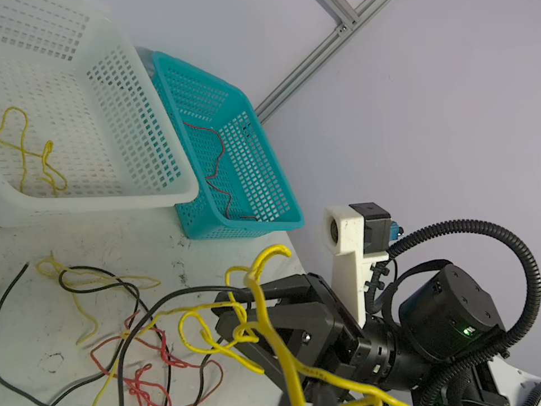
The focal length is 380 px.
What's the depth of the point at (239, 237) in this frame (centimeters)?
75 centimeters.
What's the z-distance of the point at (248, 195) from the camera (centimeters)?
85 centimeters.
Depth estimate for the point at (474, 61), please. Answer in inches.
29 inches.
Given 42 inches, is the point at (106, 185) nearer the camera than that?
Yes.
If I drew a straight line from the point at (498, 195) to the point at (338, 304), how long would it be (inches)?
23 inches.
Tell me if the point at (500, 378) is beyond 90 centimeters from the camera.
No.
